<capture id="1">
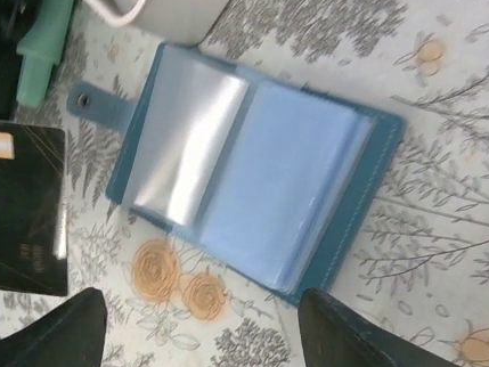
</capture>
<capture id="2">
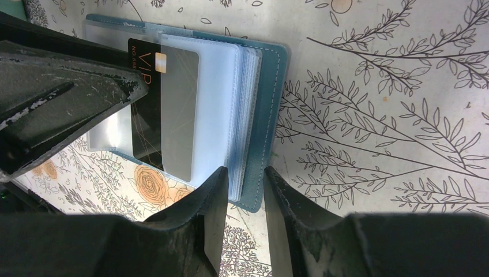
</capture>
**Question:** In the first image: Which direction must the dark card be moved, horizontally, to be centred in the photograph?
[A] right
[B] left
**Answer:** [A]

